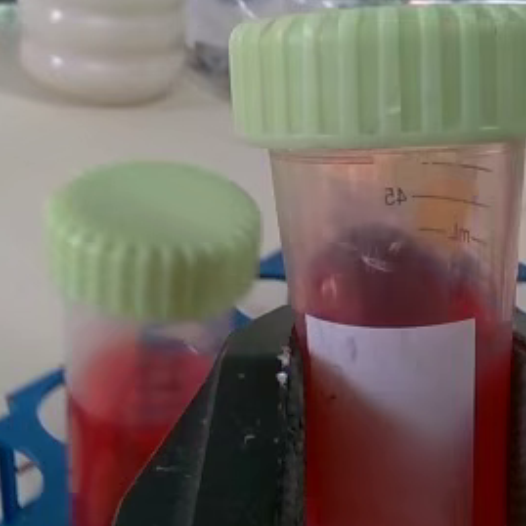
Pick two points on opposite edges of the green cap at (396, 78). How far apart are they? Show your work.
Actual size ~ 1.2 cm
Endpoints: (393, 6), (399, 145)
Size in the image = sqrt((399 - 393)**2 + (145 - 6)**2) = 139 px
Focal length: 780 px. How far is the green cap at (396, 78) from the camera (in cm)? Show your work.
Distance = focal length * actual size / size in the image = 780 * 1.2 / 139 = 6.7 cm
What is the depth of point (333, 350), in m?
0.08
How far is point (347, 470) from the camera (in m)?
0.08
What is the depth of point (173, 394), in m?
0.13
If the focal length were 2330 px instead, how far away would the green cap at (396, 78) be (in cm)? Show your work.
Distance = focal length * actual size / size in the image = 2330 * 1.2 / 139 = 20.1 cm
